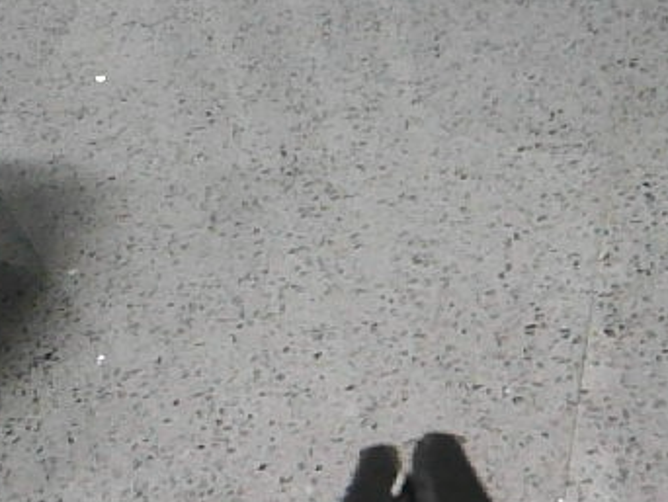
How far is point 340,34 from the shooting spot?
0.391m

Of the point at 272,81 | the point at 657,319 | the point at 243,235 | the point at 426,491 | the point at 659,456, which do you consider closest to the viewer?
the point at 426,491

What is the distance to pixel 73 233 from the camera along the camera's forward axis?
1.129 feet

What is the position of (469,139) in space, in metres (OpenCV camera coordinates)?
(0.047, -0.038, 0.329)

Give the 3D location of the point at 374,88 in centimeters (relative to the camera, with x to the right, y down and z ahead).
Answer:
(1.5, -6.1, 36.1)

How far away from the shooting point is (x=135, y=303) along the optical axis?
31.4 cm

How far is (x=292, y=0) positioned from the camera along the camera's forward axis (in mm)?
415

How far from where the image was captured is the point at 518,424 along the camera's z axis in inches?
9.80

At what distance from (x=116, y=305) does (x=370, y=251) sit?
84mm

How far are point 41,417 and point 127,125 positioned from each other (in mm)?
133

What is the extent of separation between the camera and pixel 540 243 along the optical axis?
28.9 centimetres

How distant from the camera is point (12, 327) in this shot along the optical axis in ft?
1.049

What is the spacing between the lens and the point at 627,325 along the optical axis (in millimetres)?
261

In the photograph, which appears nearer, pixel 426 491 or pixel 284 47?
pixel 426 491

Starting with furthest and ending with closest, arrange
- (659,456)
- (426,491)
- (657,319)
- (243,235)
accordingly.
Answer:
(243,235) → (657,319) → (659,456) → (426,491)

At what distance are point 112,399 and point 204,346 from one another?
0.099ft

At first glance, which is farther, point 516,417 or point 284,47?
point 284,47

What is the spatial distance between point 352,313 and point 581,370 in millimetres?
71

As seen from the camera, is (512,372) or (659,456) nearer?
(659,456)

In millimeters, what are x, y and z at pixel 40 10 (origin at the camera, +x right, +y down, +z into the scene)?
(-135, -111, 458)

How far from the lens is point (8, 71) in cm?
42.8

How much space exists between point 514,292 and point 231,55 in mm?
178

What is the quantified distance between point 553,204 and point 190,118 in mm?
150
